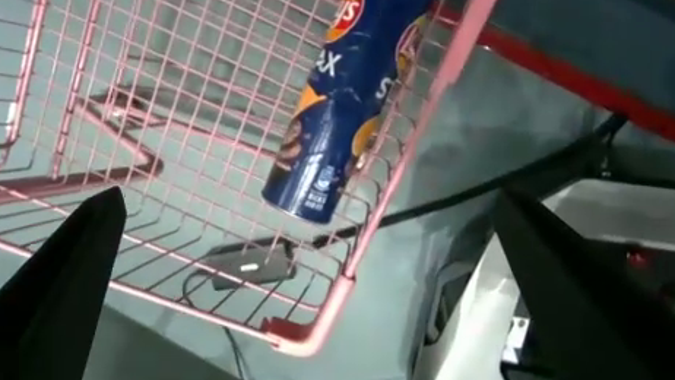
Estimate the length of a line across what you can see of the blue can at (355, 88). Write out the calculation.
Physical span ≈ 6.2 cm
Edge pixels: (312, 71), (385, 100)
Span in pixels = √((385 − 312)² + (100 − 71)²) = 79 px
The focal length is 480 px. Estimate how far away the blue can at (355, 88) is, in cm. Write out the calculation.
Depth = focal length × physical span / span in pixels = 480 × 6.2 / 79 = 37.7 cm
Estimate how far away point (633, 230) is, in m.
0.79
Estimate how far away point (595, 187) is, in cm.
78.1
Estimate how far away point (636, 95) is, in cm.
85.9
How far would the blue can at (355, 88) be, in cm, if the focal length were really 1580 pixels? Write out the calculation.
Depth = focal length × physical span / span in pixels = 1580 × 6.2 / 79 = 124.0 cm
